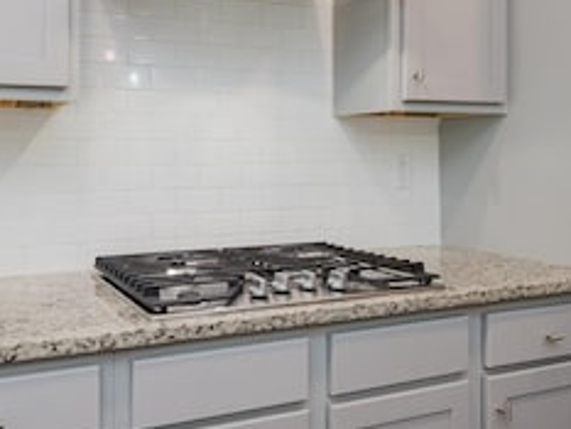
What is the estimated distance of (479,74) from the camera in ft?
7.73

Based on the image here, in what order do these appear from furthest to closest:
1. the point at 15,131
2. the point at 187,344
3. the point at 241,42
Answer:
the point at 241,42, the point at 15,131, the point at 187,344

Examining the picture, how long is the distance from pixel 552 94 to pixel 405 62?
482mm

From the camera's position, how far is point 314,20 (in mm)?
2381

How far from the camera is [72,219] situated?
200 centimetres

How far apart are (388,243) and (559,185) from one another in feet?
2.11

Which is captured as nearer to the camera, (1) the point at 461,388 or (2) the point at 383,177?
(1) the point at 461,388

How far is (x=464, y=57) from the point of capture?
2322mm

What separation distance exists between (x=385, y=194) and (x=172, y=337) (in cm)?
136

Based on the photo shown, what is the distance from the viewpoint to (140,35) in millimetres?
2055

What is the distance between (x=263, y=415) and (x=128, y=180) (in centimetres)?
86

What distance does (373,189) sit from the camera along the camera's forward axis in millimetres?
2592

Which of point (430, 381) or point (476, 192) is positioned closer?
point (430, 381)

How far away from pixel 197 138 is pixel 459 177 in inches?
41.8

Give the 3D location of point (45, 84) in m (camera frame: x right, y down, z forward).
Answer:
(-0.61, -0.33, 1.60)

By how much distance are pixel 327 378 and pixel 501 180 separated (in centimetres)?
114

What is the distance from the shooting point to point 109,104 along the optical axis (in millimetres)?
2029

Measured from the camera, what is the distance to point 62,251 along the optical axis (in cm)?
199

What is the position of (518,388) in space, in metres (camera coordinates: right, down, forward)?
(0.63, 0.47, 2.05)

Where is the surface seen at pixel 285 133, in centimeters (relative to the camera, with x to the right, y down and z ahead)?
(-1, -30, 237)

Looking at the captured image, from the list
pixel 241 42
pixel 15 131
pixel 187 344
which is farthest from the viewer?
pixel 241 42

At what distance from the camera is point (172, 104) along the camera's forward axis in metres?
2.14
